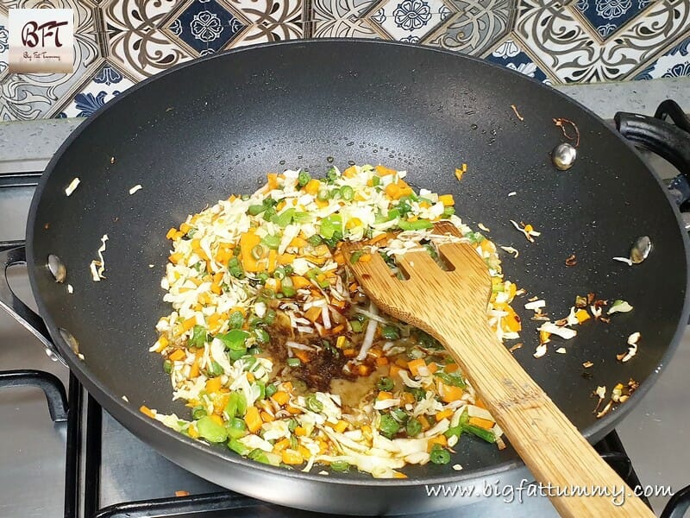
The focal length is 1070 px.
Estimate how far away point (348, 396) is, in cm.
49.3
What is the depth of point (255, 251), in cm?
54.5
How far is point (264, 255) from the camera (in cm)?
54.6
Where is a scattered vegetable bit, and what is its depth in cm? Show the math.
Pixel: (100, 262)
Endpoints: (95, 281), (104, 234)
Size in the image = √((104 − 95)² + (281 − 234)²) = 48 px
Actual size ≈ 2.3 cm
Depth = focal length × actual size ÷ size in the image = 1070 × 2.3 ÷ 48 = 51.3 cm
